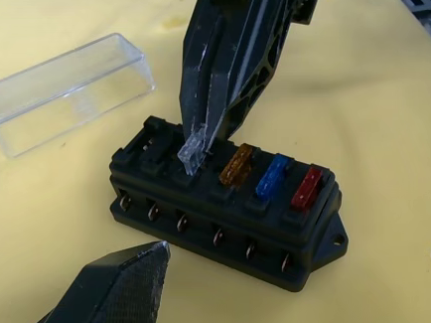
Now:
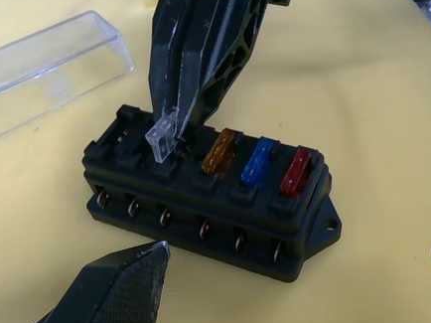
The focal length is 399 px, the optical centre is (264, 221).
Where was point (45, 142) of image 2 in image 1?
[71, 156]
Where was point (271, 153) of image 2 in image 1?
[285, 169]
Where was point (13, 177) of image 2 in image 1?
[41, 188]
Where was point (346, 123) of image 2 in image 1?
[354, 142]
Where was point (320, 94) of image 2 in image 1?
[330, 114]
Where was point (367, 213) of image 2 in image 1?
[374, 227]
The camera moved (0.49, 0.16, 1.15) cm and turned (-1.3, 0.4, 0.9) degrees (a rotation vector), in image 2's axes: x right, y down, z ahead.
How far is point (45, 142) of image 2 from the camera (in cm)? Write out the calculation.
In image 1: (71, 156)
Lens distortion: small
Corrected for the turn = (71, 156) rotated by (1.3, -0.4, -0.9) degrees = (66, 150)
Disparity in x = 66 - 45 = 21 px
Pixels from centre = 66 - 264 = -198 px
Depth = (focal length * move right - pixels from centre * move ahead) / disparity = (399 * 0.49 - (-198) * 1.15) / 21 = (195.51 - (-227.7)) / 21 = 423.21 / 21 = 20.2 cm
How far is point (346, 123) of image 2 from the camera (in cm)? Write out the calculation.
In image 1: (354, 142)
Lens distortion: small
Corrected for the turn = (354, 142) rotated by (1.3, -0.4, -0.9) degrees = (350, 131)
Disparity in y = 131 - 123 = 8 px, too small to triangulate
Estimated depth: about 20.4 cm
